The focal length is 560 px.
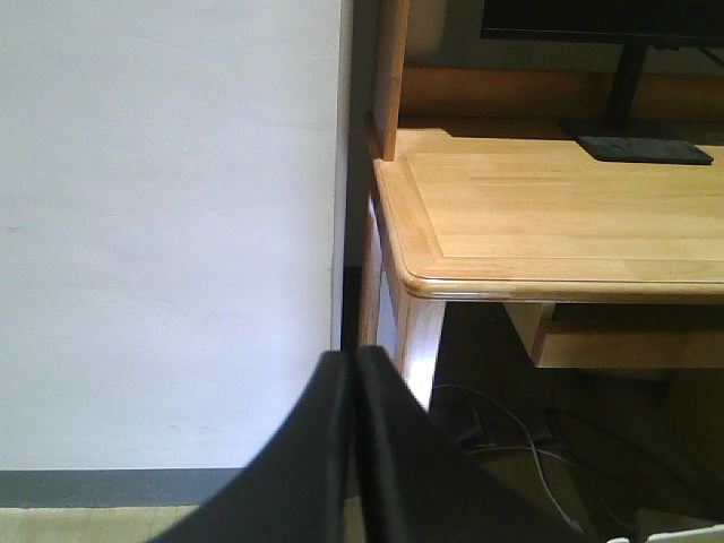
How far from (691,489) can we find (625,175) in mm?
744

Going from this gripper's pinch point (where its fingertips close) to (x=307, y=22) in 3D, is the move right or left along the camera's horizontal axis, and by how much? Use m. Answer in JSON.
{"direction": "left", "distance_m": 0.052}

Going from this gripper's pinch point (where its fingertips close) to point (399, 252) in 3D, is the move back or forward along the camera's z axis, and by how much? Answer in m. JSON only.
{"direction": "forward", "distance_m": 0.443}

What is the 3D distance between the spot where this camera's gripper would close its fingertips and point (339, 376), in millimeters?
20

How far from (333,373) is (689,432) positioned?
136.8 cm

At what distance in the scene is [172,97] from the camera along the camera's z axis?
70.0 centimetres

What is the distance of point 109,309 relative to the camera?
85.5 cm

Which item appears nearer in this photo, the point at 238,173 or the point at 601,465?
the point at 238,173

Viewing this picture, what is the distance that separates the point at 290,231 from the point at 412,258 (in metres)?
0.299

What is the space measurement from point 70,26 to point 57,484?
0.823 metres

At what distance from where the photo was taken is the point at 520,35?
0.756 meters

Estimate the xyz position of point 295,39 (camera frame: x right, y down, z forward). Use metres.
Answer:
(-0.066, -0.250, 0.671)

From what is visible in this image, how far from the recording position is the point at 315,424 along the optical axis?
86 millimetres

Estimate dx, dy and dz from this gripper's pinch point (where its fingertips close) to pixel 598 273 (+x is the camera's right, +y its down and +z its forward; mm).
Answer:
(236, -6, 418)

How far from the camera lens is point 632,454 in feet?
3.905

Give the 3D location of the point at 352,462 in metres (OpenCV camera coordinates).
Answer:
(0.000, 0.043, 0.113)

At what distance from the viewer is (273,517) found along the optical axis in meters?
0.062

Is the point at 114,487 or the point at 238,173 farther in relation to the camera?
the point at 114,487

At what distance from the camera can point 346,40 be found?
687 mm

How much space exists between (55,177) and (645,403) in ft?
4.631

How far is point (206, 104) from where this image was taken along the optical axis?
70.6 centimetres

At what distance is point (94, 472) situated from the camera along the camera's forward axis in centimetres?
102.9

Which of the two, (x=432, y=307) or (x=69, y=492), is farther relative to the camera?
(x=69, y=492)

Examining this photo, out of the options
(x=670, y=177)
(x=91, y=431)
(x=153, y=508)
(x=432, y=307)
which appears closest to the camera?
(x=432, y=307)

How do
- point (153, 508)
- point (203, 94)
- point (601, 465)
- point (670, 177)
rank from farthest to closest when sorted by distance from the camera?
point (601, 465) > point (153, 508) > point (670, 177) > point (203, 94)

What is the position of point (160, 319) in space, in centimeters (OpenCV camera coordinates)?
(-29.6, 11.1, 87.0)

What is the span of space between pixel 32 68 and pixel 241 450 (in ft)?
2.329
